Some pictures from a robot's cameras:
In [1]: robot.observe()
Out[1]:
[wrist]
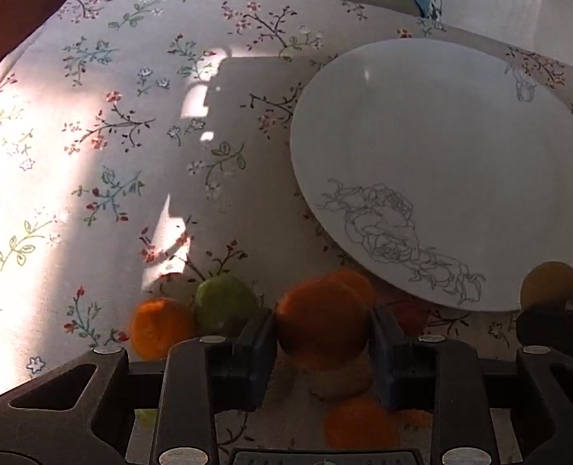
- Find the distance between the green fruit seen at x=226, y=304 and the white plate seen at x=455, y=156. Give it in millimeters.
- 168 millimeters
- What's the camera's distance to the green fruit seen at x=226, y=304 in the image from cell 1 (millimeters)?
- 209 millimeters
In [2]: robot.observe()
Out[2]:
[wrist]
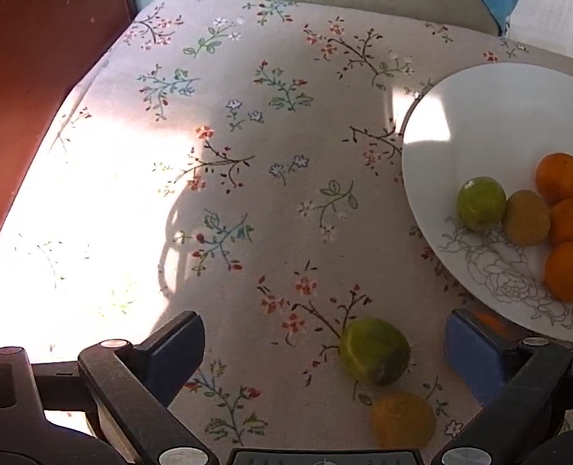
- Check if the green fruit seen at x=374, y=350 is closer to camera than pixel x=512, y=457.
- nope
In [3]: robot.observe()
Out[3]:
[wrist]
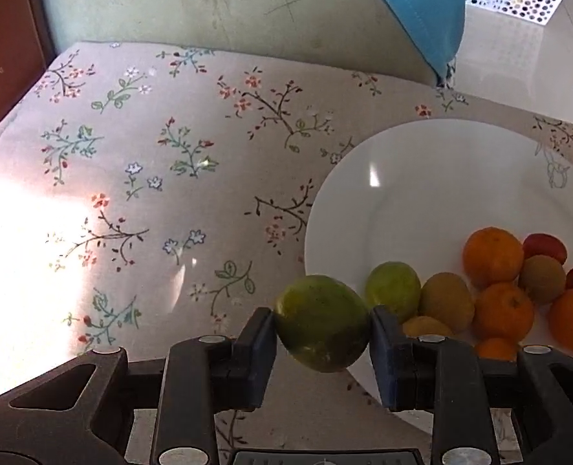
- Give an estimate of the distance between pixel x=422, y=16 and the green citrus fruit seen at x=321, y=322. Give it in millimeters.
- 236 millimeters
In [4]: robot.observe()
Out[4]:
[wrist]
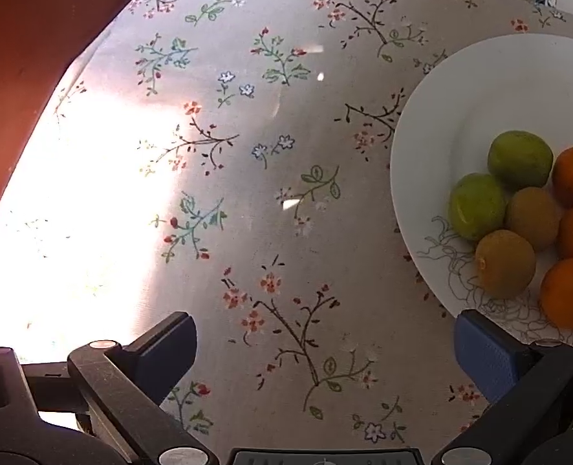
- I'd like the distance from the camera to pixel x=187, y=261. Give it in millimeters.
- 242 millimeters
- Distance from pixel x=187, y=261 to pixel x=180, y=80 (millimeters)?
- 122 millimeters
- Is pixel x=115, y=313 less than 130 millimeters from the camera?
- nope
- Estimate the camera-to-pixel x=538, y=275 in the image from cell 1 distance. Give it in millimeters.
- 171 millimeters
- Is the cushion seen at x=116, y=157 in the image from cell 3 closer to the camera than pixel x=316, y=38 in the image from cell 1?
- yep
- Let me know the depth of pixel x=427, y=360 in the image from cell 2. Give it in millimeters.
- 224 millimeters
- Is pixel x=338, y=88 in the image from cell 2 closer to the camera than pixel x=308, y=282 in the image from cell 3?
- nope
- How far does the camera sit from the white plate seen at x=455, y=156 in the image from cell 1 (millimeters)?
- 282 millimeters
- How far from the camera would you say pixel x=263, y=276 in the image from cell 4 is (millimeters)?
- 233 millimeters
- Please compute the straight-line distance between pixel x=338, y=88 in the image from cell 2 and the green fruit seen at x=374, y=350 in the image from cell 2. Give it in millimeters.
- 183 millimeters
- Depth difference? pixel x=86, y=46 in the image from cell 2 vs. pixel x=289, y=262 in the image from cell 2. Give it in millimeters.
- 71 millimeters
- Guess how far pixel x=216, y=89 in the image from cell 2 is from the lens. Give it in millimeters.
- 317 millimeters
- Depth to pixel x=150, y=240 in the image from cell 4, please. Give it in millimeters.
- 251 millimeters
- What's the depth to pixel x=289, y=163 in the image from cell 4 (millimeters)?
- 256 millimeters
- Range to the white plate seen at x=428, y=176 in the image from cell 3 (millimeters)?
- 279 millimeters
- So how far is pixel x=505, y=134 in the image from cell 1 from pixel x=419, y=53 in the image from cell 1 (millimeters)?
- 84 millimeters
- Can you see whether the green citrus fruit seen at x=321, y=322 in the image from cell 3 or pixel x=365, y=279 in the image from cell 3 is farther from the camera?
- pixel x=365, y=279 in the image from cell 3
